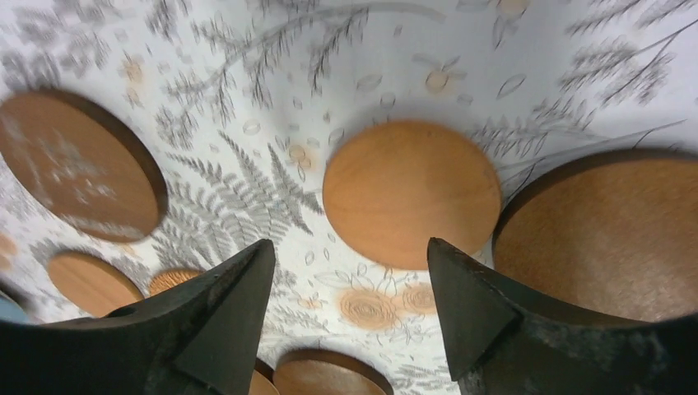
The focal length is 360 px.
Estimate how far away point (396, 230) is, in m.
0.193
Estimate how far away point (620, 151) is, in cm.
14.6
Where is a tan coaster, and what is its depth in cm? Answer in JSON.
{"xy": [411, 188], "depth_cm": 17.6}
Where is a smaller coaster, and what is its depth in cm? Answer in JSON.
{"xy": [88, 280], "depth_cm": 30.1}
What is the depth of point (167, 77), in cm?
17.8
